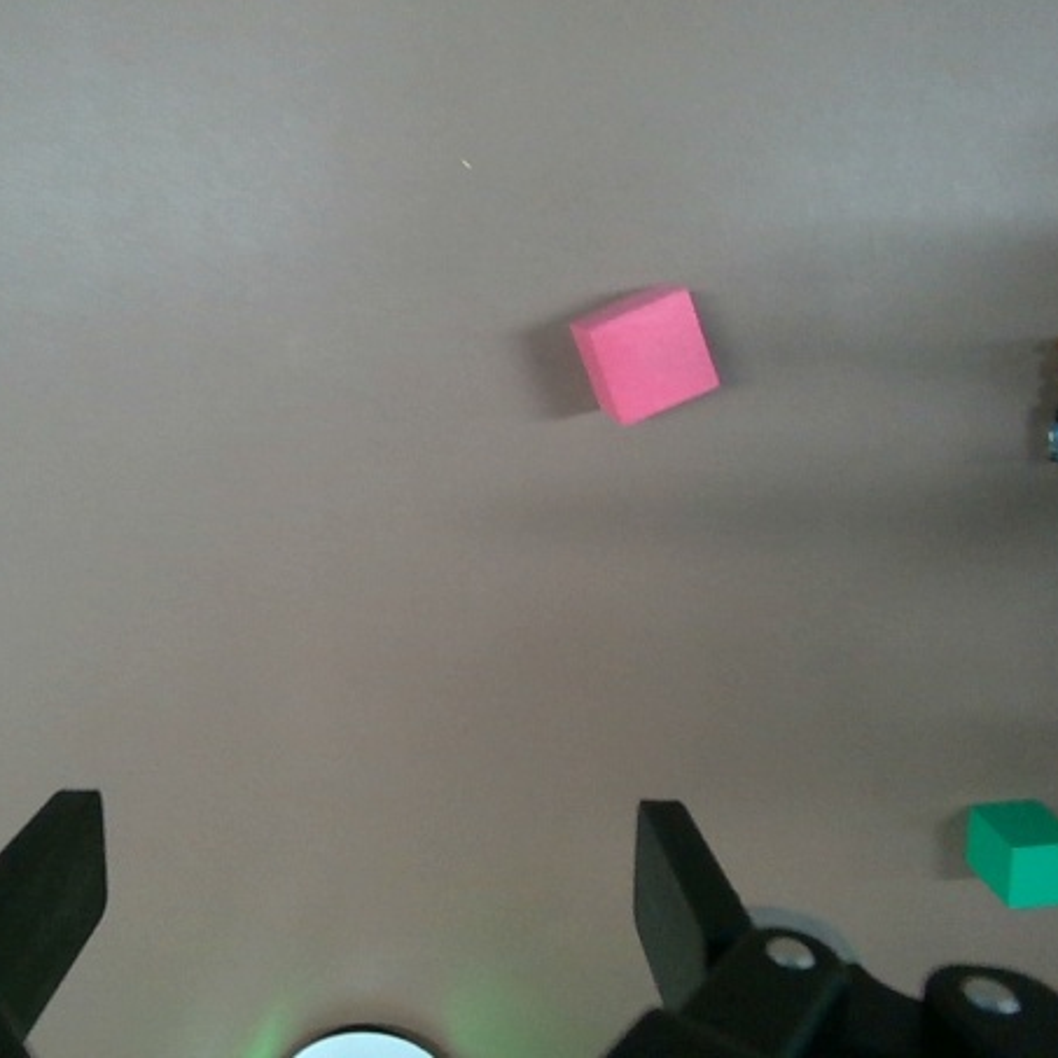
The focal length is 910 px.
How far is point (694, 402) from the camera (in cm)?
57.3
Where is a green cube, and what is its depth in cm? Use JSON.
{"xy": [1024, 853], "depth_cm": 61.1}
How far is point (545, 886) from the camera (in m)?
0.67
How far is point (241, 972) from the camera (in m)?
0.69
